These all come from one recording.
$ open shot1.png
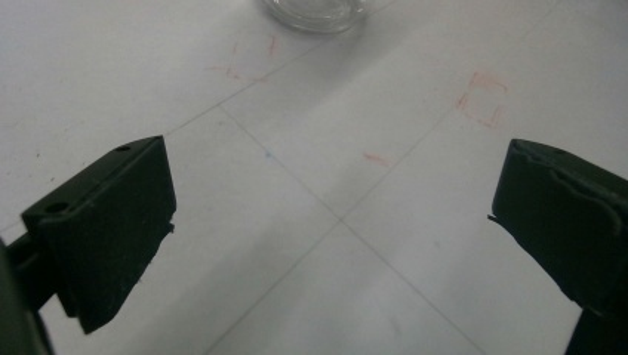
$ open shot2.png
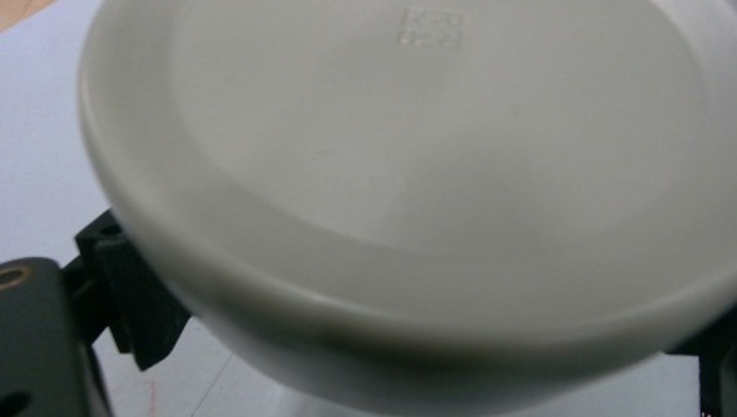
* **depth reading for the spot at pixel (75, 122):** 24.3 centimetres
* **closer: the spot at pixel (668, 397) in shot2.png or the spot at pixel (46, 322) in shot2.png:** the spot at pixel (46, 322) in shot2.png
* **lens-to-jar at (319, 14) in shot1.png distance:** 22.6 centimetres
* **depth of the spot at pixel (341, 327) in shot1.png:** 12.6 centimetres
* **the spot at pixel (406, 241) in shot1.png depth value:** 14.9 centimetres
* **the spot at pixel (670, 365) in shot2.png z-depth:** 17.8 centimetres
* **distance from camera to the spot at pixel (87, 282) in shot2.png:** 7.5 centimetres
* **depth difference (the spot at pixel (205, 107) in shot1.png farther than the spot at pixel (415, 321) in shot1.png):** 4.0 centimetres
